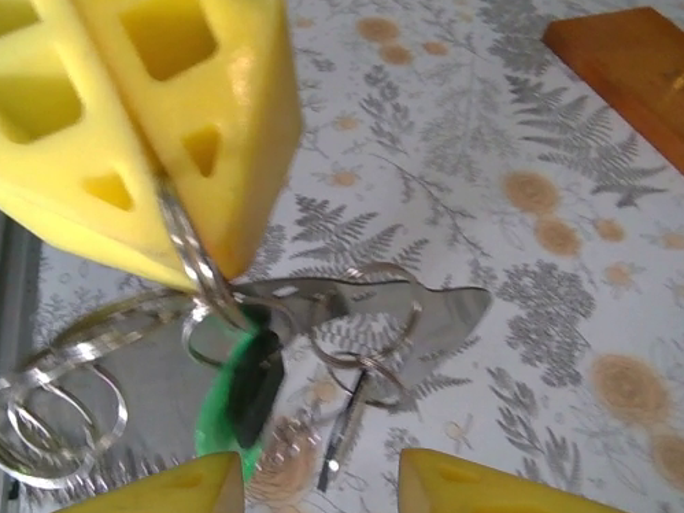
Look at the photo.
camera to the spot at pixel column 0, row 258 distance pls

I'd say 0.305 m.

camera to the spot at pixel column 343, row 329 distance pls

I'd say 0.297 m.

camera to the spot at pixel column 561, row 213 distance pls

I'd say 0.371 m.

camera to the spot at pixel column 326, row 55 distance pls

I'd say 0.457 m.

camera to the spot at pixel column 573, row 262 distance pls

I'd say 0.346 m.

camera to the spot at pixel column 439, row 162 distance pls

I'd say 0.389 m.

